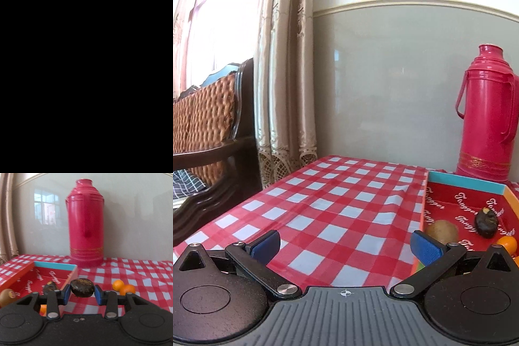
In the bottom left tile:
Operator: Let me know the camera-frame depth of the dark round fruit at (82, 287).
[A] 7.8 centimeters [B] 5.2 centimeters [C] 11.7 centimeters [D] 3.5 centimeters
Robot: C
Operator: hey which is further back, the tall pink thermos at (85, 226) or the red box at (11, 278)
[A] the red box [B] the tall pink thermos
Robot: B
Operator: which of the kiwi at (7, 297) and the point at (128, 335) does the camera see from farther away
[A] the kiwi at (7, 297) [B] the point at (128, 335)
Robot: A
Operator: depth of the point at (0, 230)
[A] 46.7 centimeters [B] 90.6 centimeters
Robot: A
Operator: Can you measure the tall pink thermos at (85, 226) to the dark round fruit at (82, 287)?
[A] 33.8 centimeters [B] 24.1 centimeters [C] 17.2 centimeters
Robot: B
